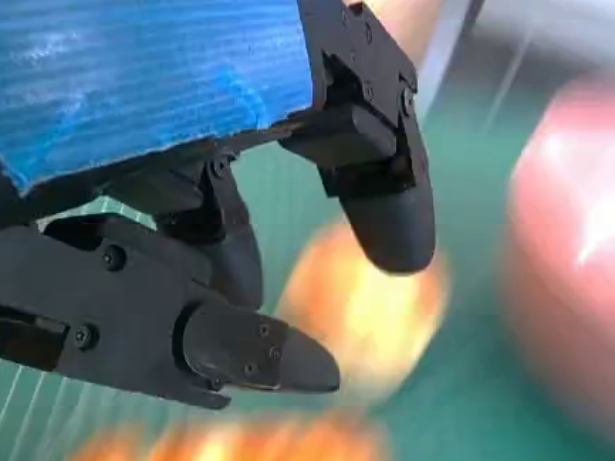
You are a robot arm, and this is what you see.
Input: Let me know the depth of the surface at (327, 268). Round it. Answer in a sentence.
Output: The camera is separated from the surface at (327, 268) by 28cm.
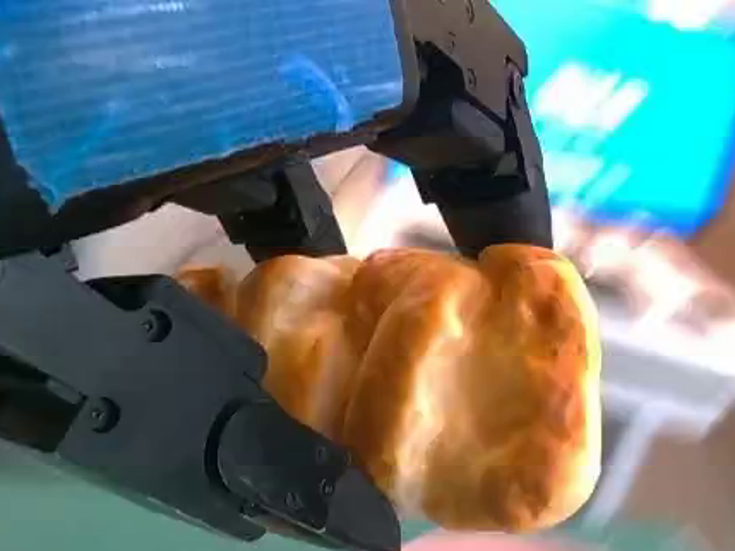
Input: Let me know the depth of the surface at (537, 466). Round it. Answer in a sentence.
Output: The camera is separated from the surface at (537, 466) by 12cm.
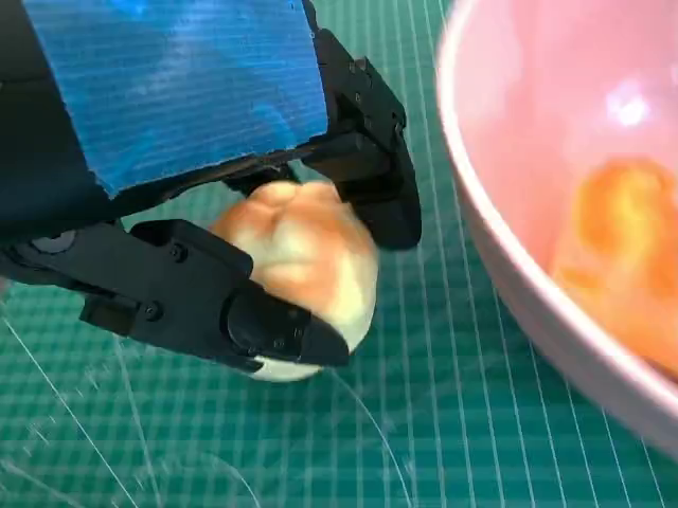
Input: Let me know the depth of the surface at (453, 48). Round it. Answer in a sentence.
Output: The camera is separated from the surface at (453, 48) by 11cm.
